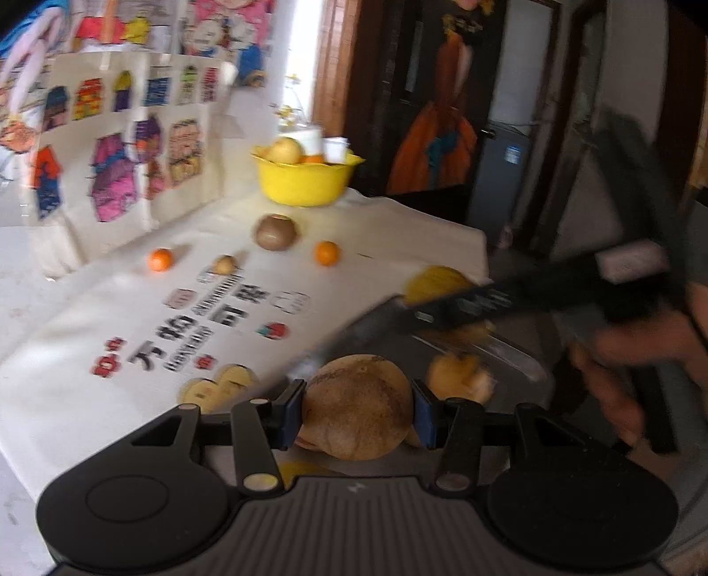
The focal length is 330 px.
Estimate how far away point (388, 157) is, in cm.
92.5
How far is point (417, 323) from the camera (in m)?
0.171
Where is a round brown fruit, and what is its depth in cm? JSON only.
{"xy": [359, 406], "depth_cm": 12.2}
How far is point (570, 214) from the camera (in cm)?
137.6
